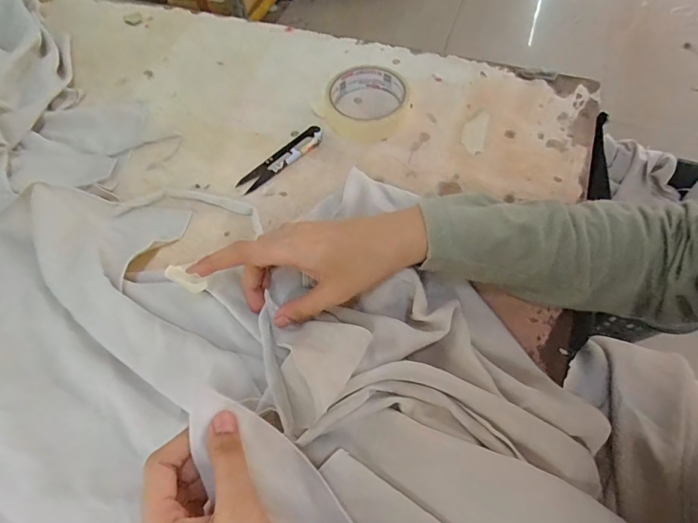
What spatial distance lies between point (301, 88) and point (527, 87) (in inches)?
9.96

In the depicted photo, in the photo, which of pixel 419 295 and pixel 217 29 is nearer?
pixel 419 295

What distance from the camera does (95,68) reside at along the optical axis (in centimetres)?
51.1

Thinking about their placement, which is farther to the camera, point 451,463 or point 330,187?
point 330,187

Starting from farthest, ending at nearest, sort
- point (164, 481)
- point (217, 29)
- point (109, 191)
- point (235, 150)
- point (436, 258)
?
point (217, 29)
point (235, 150)
point (109, 191)
point (436, 258)
point (164, 481)

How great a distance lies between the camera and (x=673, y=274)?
1.010ft

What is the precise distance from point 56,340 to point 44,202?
12.0cm

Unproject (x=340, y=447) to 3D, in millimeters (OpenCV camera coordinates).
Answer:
(-5, 125, 286)

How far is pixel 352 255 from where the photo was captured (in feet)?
1.005

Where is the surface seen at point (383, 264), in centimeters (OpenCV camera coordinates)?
(2.5, 0.2, 30.9)

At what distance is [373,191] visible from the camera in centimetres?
38.9

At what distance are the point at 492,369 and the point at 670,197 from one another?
35.00 inches

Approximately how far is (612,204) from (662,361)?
0.754ft

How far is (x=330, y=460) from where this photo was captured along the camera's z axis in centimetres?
27.3

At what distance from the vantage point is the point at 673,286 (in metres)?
0.309

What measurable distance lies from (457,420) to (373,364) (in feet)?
0.217

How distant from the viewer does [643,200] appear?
3.026 feet

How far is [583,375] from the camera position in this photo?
0.437m

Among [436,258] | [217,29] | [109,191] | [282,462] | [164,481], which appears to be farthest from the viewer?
[217,29]

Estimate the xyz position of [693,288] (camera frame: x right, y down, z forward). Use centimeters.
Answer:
(24.4, 1.9, 30.1)

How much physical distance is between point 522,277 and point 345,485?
19.7cm

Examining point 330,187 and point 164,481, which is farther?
point 330,187

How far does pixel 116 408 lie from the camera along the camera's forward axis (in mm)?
308
